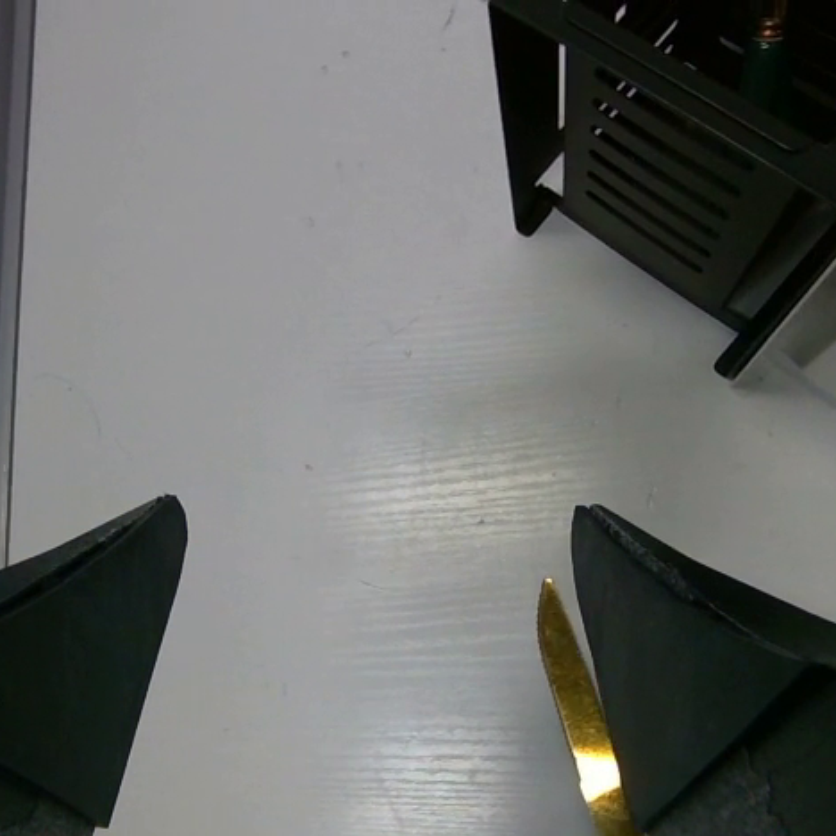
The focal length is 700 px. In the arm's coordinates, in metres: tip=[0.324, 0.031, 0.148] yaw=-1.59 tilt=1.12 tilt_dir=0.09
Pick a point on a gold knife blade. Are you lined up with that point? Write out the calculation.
Gold knife blade: at (570, 679)
Spot straight below the gripper: (468, 555)
Error right in the image ≈ 0.039 m
Error up in the image ≈ -0.046 m
Image right, in the arm's axes = (cos(yaw), sin(yaw)) = (cos(-1.59), sin(-1.59)) = (-0.019, -1.000)
Image up, in the arm's axes = (-sin(yaw), cos(yaw)) = (1.000, -0.019)
Move = error right · image right + error up · image up = 0.039 · (-0.019, -1.000) + (-0.046) · (1.000, -0.019) = (-0.047, -0.038) m
New position = tip + move = (0.324, 0.031) + (-0.047, -0.038) = (0.277, -0.007) m
Length of the move = √((-0.047)² + (-0.038)²) = 0.060 m
Lined up (within 0.02 m)? 0.060 ≥ 0.02, so no
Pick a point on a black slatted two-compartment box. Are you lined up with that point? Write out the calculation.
Black slatted two-compartment box: at (733, 197)
Spot straight below the gripper: (468, 555)
Error right in the image ≈ 0.088 m
Error up in the image ≈ 0.092 m
Image right, in the arm's axes = (cos(yaw), sin(yaw)) = (cos(-1.59), sin(-1.59)) = (-0.019, -1.000)
Image up, in the arm's axes = (-sin(yaw), cos(yaw)) = (1.000, -0.019)
Move = error right · image right + error up · image up = 0.088 · (-0.019, -1.000) + 0.092 · (1.000, -0.019) = (0.090, -0.090) m
New position = tip + move = (0.324, 0.031) + (0.090, -0.090) = (0.414, -0.059) m
Length of the move = √(0.090² + (-0.090)²) = 0.127 m
Lined up (within 0.02 m)? 0.127 ≥ 0.02, so no
